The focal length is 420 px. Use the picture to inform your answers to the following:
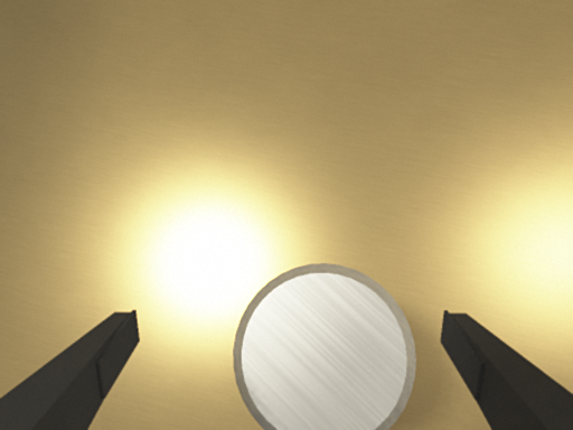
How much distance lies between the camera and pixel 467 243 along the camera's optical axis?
27.1 centimetres

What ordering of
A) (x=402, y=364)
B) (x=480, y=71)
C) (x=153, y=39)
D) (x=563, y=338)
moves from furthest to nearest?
1. (x=153, y=39)
2. (x=480, y=71)
3. (x=563, y=338)
4. (x=402, y=364)

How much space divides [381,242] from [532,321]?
0.103 metres

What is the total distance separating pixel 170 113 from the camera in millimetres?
308

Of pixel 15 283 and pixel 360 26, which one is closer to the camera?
pixel 15 283

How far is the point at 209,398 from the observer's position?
0.858ft

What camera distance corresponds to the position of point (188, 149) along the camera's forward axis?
0.985ft

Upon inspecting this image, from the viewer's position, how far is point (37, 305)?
0.928 feet

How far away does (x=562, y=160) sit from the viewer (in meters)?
0.278

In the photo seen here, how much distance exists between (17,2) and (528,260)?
17.06 inches

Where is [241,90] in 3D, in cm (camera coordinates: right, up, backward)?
(-3.4, 9.2, -30.8)

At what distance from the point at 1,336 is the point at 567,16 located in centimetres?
45.7

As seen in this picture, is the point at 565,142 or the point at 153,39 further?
the point at 153,39

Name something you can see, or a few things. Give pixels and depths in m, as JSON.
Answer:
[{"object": "can", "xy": [323, 352], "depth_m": 0.147}]

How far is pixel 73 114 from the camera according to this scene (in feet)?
1.028

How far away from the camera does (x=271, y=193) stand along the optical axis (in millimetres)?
288

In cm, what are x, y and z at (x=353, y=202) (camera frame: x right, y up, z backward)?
(4.5, 0.9, -28.3)

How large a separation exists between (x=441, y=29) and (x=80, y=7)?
284mm
